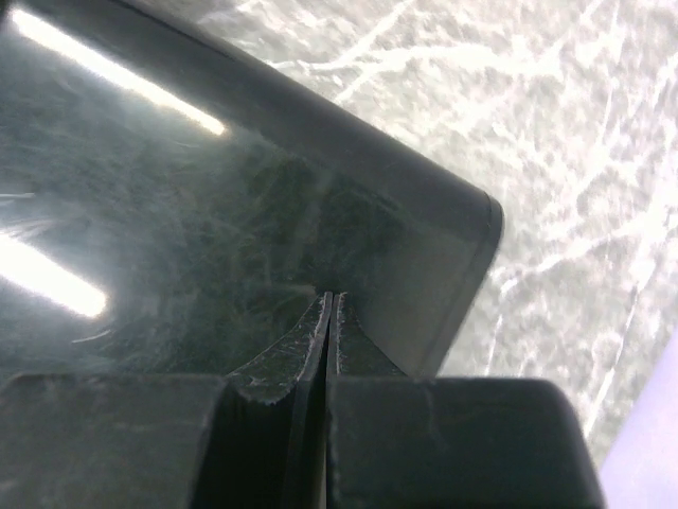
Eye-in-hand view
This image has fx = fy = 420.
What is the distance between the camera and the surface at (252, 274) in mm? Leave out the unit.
147
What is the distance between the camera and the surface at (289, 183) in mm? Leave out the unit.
144
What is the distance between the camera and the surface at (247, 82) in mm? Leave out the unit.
140
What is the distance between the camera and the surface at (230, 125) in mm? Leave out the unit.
139
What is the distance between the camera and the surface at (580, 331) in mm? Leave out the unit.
385
